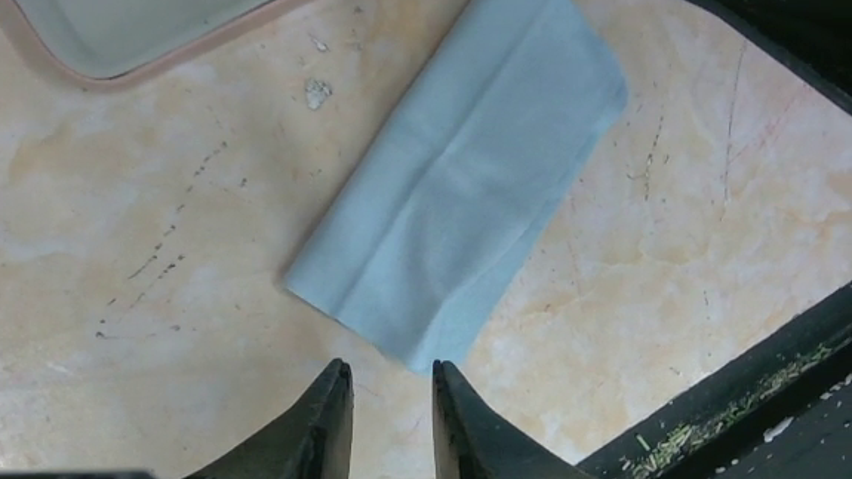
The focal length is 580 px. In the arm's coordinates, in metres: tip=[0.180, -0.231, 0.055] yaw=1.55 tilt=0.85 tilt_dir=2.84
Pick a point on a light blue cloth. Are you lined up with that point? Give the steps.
Light blue cloth: at (439, 215)
Going straight down, the gripper lands at: (353, 351)
Gap right in the image ≈ 0.030 m
Gap up in the image ≈ 0.045 m
Image right, in the arm's axes = (cos(yaw), sin(yaw)) = (cos(1.55), sin(1.55)) = (0.021, 1.000)
Image up, in the arm's axes = (-sin(yaw), cos(yaw)) = (-1.000, 0.021)
Move = gap right × image right + gap up × image up = 0.030 × (0.021, 1.000) + 0.045 × (-1.000, 0.021) = (-0.044, 0.031) m
Goal = tip + move = (0.180, -0.231) + (-0.044, 0.031) = (0.136, -0.200) m
Distance to move = √((-0.044)² + 0.031²) = 0.054 m
Lined up (within 0.02 m)? 0.054 ≥ 0.02, so no
